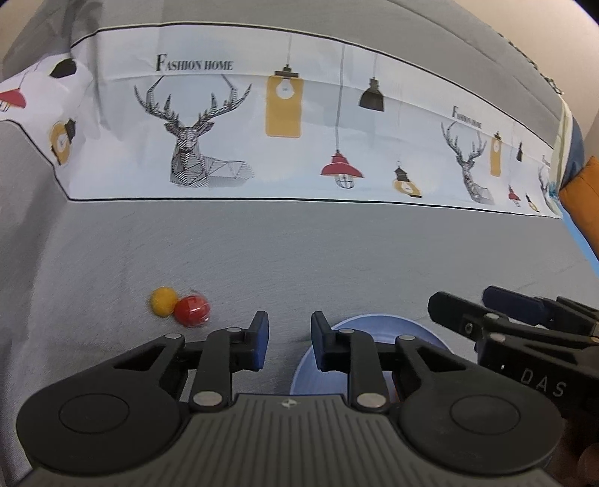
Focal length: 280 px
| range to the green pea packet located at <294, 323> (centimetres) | can't see any green pea packet |
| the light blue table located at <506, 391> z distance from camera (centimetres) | no light blue table in this image |
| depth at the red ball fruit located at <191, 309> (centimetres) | 23 |
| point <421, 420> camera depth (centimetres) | 5 |
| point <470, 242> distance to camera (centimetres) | 44 |
